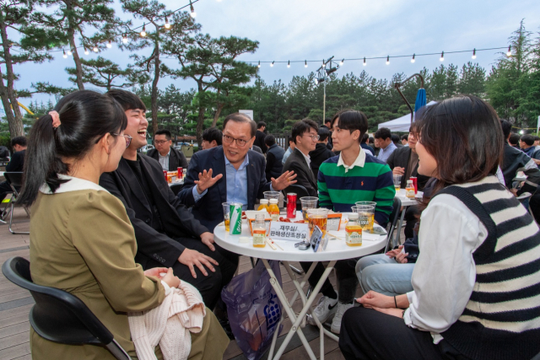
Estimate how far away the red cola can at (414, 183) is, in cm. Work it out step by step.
Edges: (414, 176), (415, 194)
Real size ≈ 19.8 cm
Apparent size = √((415 - 414)² + (194 - 176)²) = 18 px
Focal length ≈ 310 px
Distance = focal length · real size / apparent size = 310 · 19.8 / 18 = 341.0 cm
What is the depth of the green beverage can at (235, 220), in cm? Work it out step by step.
Edges: (236, 202), (235, 234)
Real size ≈ 18.4 cm
Apparent size = √((236 - 235)² + (234 - 202)²) = 32 px
Distance = focal length · real size / apparent size = 310 · 18.4 / 32 = 178.2 cm
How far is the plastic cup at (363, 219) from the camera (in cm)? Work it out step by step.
Edges: (363, 204), (363, 230)
Real size ≈ 15.3 cm
Apparent size = 230 - 204 = 26 px
Distance = focal length · real size / apparent size = 310 · 15.3 / 26 = 182.4 cm
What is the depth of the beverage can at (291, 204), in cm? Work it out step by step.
Edges: (291, 192), (291, 218)
Real size ≈ 18.0 cm
Apparent size = 218 - 192 = 26 px
Distance = focal length · real size / apparent size = 310 · 18.0 / 26 = 214.6 cm
